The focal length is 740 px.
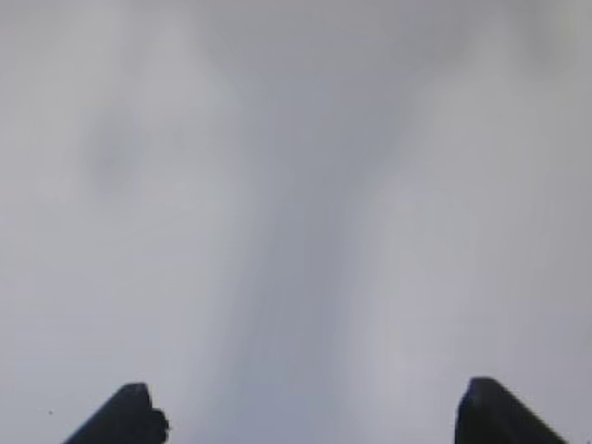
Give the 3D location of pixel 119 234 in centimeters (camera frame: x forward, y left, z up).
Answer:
(31.5, 7.5, -0.5)

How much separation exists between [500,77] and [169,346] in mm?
178

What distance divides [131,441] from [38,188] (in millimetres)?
235

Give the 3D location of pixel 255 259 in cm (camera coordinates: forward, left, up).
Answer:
(31.2, 1.7, -1.6)

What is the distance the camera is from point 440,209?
1.002 ft

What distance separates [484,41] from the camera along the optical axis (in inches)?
11.74

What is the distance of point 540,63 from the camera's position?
298mm

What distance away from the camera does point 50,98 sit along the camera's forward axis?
31.1cm

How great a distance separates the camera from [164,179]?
31.1 centimetres

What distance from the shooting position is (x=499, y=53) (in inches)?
11.74

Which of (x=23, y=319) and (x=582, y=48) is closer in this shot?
(x=582, y=48)

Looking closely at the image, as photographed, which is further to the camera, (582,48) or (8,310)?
(8,310)

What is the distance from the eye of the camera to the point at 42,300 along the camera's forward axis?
32.0cm

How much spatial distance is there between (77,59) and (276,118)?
0.085 m

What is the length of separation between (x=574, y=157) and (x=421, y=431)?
13.1cm

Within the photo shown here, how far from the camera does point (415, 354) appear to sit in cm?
31.2

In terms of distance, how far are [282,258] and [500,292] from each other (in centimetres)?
9.3

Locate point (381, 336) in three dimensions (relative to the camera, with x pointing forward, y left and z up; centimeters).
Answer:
(31.2, -3.7, -4.9)

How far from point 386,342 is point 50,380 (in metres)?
0.147

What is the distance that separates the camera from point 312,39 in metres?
0.302
